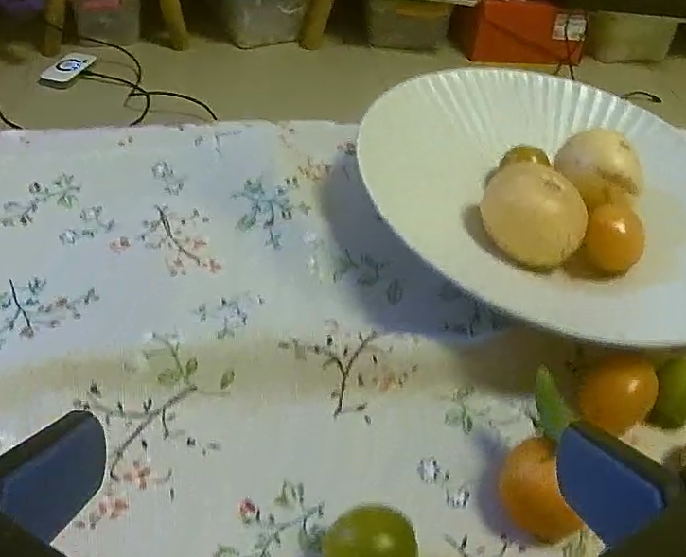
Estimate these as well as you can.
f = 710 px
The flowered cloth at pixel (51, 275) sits 0.294m from the camera.
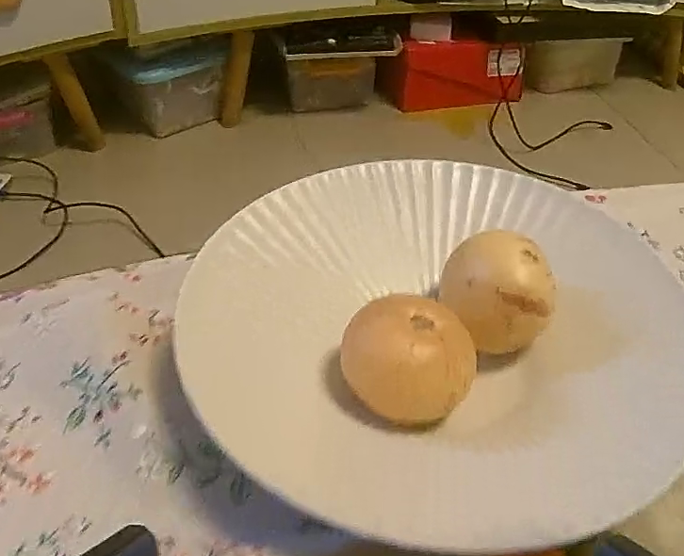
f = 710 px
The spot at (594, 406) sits 0.257m from the camera.
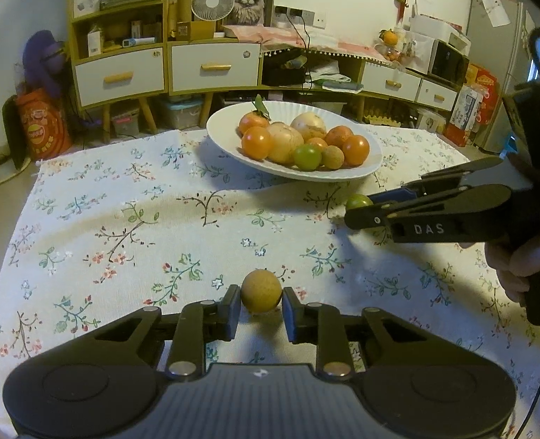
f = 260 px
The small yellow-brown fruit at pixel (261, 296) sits 0.143m from the camera.
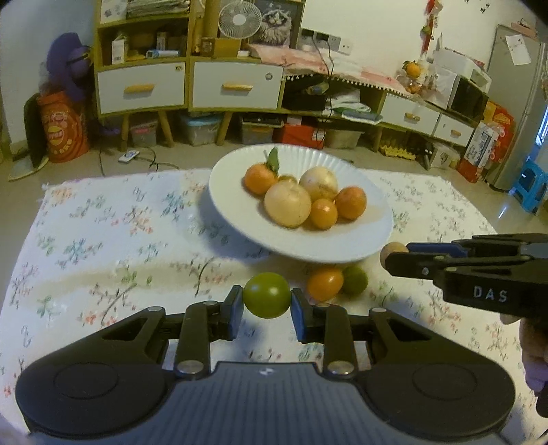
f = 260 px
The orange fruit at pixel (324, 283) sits 0.214m from the camera.
